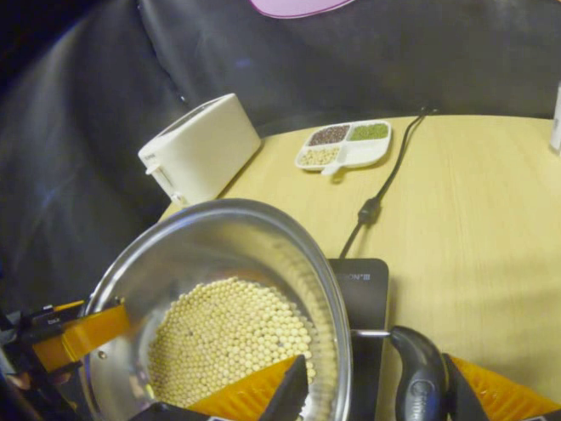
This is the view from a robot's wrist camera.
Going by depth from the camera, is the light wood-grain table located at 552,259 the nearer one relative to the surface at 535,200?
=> Yes.
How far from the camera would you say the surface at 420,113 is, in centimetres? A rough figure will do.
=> 48 centimetres.
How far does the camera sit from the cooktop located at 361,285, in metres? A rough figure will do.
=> 0.19 metres.
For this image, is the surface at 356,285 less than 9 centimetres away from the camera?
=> No.
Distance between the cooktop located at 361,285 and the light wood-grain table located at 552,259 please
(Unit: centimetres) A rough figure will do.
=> 21 centimetres.
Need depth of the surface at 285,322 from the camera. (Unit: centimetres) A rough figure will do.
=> 20 centimetres.
